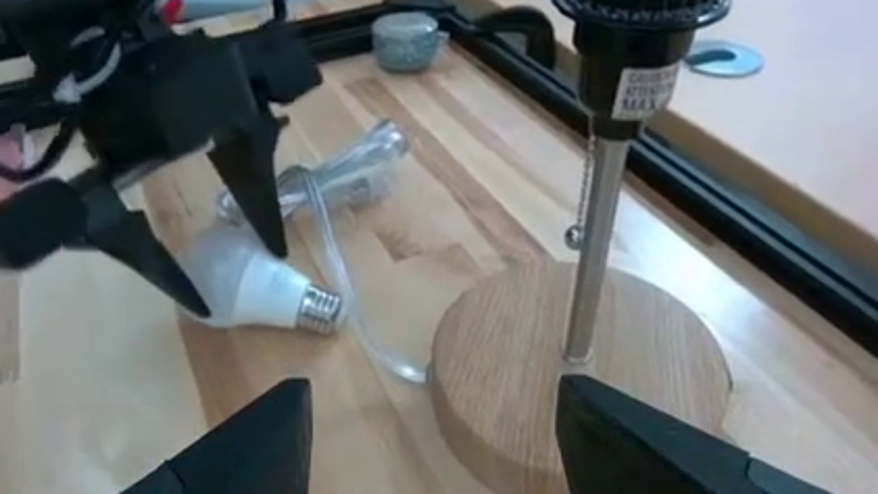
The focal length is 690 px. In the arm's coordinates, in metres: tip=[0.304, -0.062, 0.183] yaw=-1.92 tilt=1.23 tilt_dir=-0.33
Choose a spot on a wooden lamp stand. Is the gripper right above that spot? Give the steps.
Wooden lamp stand: at (511, 374)
Spot straight below the gripper: below the picture
Gap right in the picture ≈ 0.034 m
Gap up in the picture ≈ 0.146 m
Picture right, in the arm's axes = (cos(yaw), sin(yaw)) = (cos(-1.92), sin(-1.92)) = (-0.342, -0.940)
Picture up, in the arm's axes = (-sin(yaw), cos(yaw)) = (0.940, -0.342)
Move = gap right × picture right + gap up × picture up = 0.034 × (-0.342, -0.940) + 0.146 × (0.940, -0.342) = (0.126, -0.082) m
Target = tip + move = (0.304, -0.062) + (0.126, -0.082) = (0.430, -0.144) m
Length of the move = √(0.126² + (-0.082)²) = 0.150 m
Lined up (within 0.02 m)? 0.150 ≥ 0.02, so no
